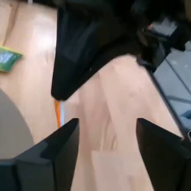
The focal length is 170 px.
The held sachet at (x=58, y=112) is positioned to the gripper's left.
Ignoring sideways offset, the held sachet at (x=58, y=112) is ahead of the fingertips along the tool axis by 5.1 inches.
